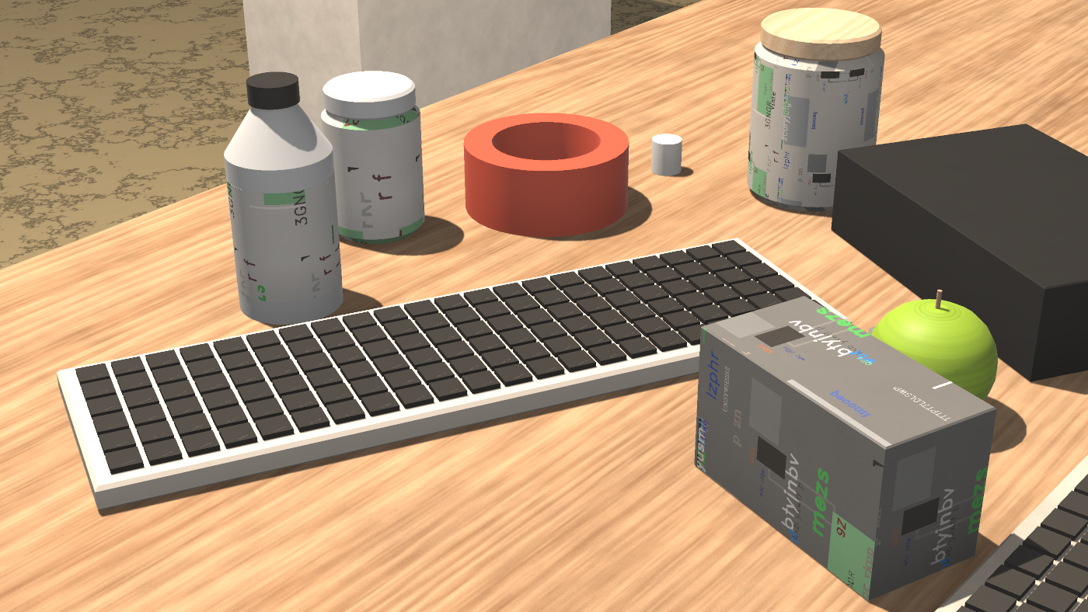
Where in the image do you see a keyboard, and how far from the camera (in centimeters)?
(404, 369), 83.3 centimeters

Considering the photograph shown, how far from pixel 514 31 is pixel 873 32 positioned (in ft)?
8.626

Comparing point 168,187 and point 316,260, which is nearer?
point 316,260

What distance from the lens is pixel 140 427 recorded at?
777 millimetres

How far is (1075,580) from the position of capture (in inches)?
25.96

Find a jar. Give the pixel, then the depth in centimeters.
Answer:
(811,102), 102.5 centimeters

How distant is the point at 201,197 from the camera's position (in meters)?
1.094

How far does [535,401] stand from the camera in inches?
32.25

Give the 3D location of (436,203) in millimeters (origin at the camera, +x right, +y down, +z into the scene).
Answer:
(-77, -73, 1082)

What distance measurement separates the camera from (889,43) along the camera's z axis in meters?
1.422

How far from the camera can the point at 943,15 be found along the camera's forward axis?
1503 millimetres

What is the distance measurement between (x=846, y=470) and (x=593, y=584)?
0.408 feet

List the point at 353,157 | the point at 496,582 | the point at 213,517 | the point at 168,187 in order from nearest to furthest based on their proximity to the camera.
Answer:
the point at 496,582 < the point at 213,517 < the point at 353,157 < the point at 168,187

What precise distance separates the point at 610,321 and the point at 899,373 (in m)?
0.224

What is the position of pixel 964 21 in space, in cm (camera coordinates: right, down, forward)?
(41.1, -27.8, 148.6)

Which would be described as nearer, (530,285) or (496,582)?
(496,582)

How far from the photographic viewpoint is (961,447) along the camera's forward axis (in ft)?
2.182

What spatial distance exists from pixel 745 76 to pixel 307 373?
2.101 feet

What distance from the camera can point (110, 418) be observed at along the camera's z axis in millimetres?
785
